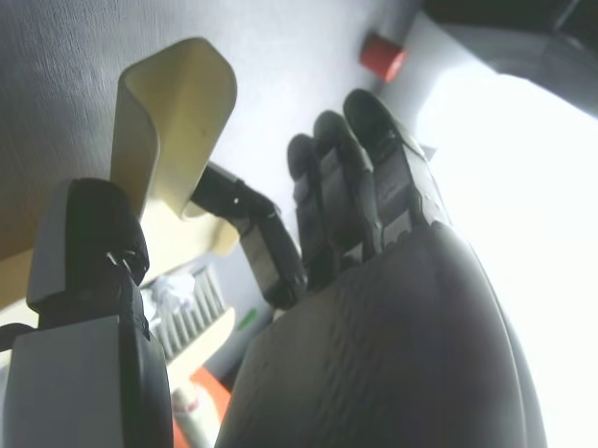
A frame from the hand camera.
Of the two, the spot at (192, 317) and the spot at (327, 9), which one is farther back? Answer in a sentence. -> The farther one is the spot at (192, 317).
Compared with the spot at (466, 55), is the spot at (464, 27) closer to the camera? Yes or no? -> No.
What is the distance between the camera and the spot at (537, 86)? Answer in a sentence. -> It's roughly 27.5 centimeters from the lens.
How far is the spot at (508, 49) located from the spot at (192, 317)? Tell me briefly. -> 40.3 centimeters or so.
What depth would a depth sensor at the camera report for the spot at (528, 126)? Answer in a sentence. -> I'd estimate 30.2 centimeters.
Camera distance of the spot at (508, 49)? Tell me briefly. -> Somewhere near 30.5 centimeters.
